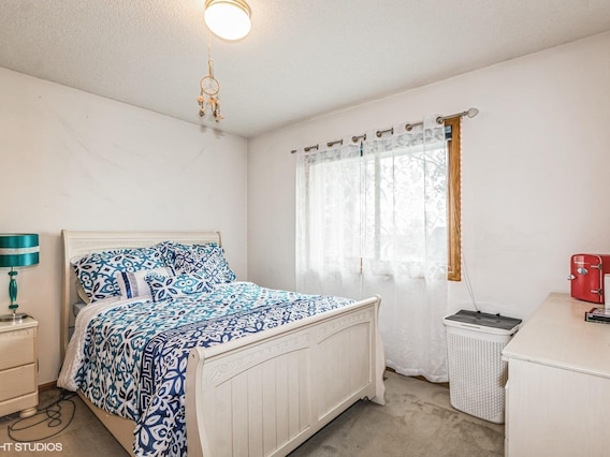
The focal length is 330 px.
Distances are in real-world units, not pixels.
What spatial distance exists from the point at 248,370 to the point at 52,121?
2760 mm

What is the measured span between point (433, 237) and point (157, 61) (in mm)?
2500

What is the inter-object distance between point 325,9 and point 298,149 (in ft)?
6.24

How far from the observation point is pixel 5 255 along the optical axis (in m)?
2.34

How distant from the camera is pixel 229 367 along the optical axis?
1.46m

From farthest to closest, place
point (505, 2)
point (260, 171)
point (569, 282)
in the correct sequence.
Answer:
point (260, 171) > point (569, 282) > point (505, 2)

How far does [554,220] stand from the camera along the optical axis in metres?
2.19

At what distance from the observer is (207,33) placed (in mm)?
2116

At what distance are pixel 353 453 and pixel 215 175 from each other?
320 centimetres

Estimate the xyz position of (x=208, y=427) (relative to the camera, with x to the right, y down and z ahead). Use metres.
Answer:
(-0.39, 0.81, 1.37)

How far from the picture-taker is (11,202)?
2665 mm

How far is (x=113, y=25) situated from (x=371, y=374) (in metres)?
2.82

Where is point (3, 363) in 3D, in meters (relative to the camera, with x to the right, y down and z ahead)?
(-1.98, 0.89, 2.26)

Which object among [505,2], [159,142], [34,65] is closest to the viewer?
[505,2]

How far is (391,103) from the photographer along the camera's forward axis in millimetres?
3033

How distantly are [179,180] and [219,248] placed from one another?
0.88m

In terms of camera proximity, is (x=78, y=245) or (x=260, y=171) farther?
(x=260, y=171)

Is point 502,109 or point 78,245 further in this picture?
point 78,245

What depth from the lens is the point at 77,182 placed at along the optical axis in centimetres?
300

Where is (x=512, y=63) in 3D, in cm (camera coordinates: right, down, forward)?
(153, -121, 237)

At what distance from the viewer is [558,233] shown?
2.17 meters

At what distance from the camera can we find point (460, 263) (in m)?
2.61

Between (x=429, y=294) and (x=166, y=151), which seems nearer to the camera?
(x=429, y=294)
